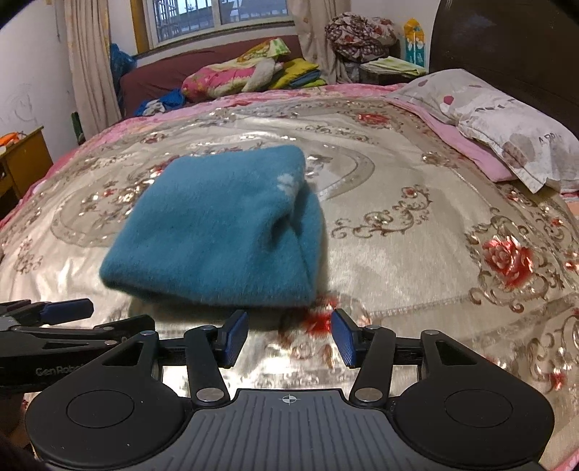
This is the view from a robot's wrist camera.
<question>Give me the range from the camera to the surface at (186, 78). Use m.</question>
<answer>1.723 meters.</answer>
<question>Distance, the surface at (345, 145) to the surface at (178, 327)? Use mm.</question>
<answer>513 millimeters.</answer>
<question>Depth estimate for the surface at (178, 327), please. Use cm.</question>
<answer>25.3 centimeters.</answer>
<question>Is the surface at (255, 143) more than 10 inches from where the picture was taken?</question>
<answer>Yes.</answer>
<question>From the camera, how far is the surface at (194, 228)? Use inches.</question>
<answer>10.5 inches.</answer>
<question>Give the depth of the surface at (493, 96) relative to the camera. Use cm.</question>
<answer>51.3 centimeters.</answer>
